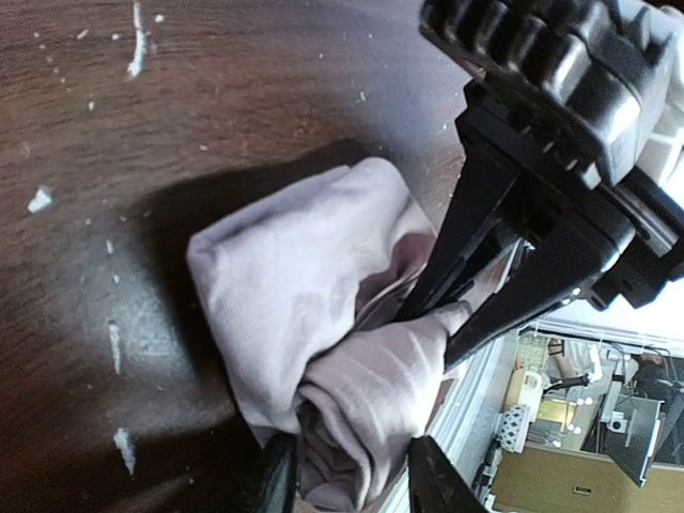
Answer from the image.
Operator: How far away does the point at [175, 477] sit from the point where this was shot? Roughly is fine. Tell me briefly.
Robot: Close to 7 cm.
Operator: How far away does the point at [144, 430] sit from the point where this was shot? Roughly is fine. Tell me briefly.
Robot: Close to 6 cm.
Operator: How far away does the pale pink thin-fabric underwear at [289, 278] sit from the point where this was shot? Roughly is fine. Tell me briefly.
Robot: Close to 8 cm.
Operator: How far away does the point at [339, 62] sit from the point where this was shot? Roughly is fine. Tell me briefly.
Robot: Close to 10 cm.
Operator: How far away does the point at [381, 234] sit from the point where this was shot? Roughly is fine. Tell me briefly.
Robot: Close to 11 cm.
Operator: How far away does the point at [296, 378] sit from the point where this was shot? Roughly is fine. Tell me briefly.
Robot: Close to 8 cm.
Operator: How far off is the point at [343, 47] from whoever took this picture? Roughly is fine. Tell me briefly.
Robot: Roughly 10 cm from the viewpoint.
